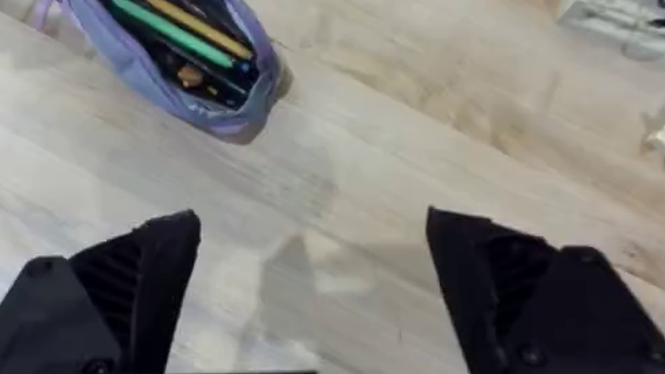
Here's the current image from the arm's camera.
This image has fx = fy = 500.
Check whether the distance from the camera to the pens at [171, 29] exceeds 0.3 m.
Yes.
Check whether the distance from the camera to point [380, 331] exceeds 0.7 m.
No.
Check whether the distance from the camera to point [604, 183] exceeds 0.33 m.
Yes.
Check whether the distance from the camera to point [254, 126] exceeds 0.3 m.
Yes.
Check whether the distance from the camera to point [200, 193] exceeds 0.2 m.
Yes.
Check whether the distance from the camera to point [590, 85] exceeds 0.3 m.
Yes.
